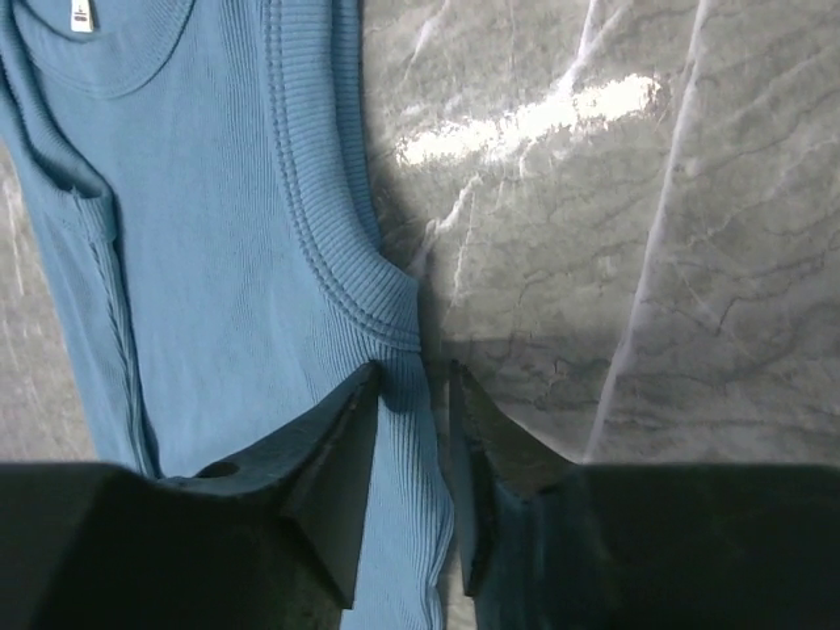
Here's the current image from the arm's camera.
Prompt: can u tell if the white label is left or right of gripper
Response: left

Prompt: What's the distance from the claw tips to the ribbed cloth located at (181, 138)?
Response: 12.4cm

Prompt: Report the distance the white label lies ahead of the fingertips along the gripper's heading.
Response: 12.4cm

